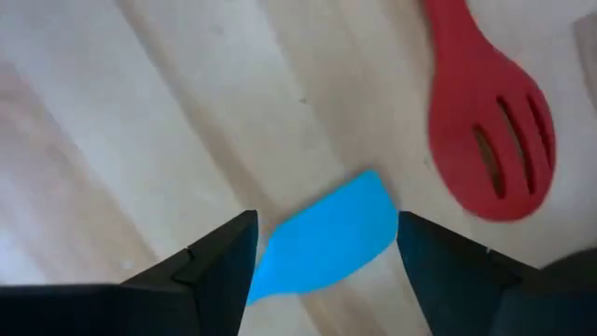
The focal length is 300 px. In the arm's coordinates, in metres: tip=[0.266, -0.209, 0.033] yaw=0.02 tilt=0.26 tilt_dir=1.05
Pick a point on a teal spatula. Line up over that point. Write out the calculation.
Teal spatula: at (337, 234)
Going straight down, the gripper lands at: (318, 209)
Offset right in the picture ~ 0.009 m
Offset up in the picture ~ -0.012 m
Picture right, in the arm's axes = (cos(yaw), sin(yaw)) = (cos(0.02), sin(0.02)) = (1.000, 0.020)
Picture up, in the arm's axes = (-sin(yaw), cos(yaw)) = (-0.020, 1.000)
Move = offset right * picture right + offset up * picture up = 0.009 * (1.000, 0.020) + (-0.012) * (-0.020, 1.000) = (0.009, -0.012) m
New position = tip + move = (0.266, -0.209) + (0.009, -0.012) = (0.275, -0.221) m
Length of the move = sqrt(0.009**2 + (-0.012)**2) = 0.015 m
Lined up to begin with (within 0.02 m)? 0.015 < 0.02, so yes
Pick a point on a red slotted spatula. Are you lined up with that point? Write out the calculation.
Red slotted spatula: at (492, 138)
Going straight down, the gripper lands at: (318, 209)
Offset right in the picture ~ 0.072 m
Offset up in the picture ~ 0.030 m
Picture right, in the arm's axes = (cos(yaw), sin(yaw)) = (cos(0.02), sin(0.02)) = (1.000, 0.020)
Picture up, in the arm's axes = (-sin(yaw), cos(yaw)) = (-0.020, 1.000)
Move = offset right * picture right + offset up * picture up = 0.072 * (1.000, 0.020) + 0.030 * (-0.020, 1.000) = (0.071, 0.031) m
New position = tip + move = (0.266, -0.209) + (0.071, 0.031) = (0.337, -0.178) m
Length of the move = sqrt(0.071**2 + 0.031**2) = 0.077 m
Lined up (within 0.02 m)? 0.077 >= 0.02, so no
